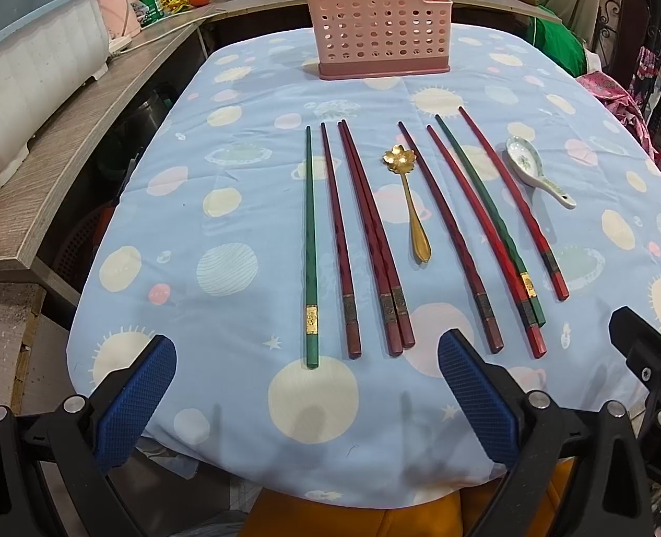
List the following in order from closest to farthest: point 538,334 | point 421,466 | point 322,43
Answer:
point 421,466 < point 538,334 < point 322,43

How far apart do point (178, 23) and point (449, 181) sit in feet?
2.329

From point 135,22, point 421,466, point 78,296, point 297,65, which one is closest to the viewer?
point 421,466

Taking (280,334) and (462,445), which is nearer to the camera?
(462,445)

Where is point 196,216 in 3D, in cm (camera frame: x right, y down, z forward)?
(-11.6, -4.4, 25.9)

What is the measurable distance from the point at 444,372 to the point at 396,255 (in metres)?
0.120

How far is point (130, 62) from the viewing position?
0.390 meters

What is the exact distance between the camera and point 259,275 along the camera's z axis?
8.78 inches

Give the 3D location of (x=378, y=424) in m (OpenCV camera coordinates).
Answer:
(0.028, 0.088, 0.165)

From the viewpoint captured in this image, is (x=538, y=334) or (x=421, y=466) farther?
(x=538, y=334)

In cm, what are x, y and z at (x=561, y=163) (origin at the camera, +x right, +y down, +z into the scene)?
(24.2, -10.1, 25.5)

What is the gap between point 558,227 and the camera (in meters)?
0.218

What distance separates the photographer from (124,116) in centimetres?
53.1

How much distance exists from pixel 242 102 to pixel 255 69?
0.369 feet

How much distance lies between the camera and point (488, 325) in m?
0.182

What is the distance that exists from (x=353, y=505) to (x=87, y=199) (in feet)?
2.547

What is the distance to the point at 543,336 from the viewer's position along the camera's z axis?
0.579ft

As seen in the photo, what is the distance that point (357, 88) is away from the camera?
13.72 inches

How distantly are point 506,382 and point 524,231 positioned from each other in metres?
0.185

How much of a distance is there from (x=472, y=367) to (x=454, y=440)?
0.098 metres

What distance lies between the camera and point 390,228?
0.770ft

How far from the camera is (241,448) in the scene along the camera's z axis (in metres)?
0.163
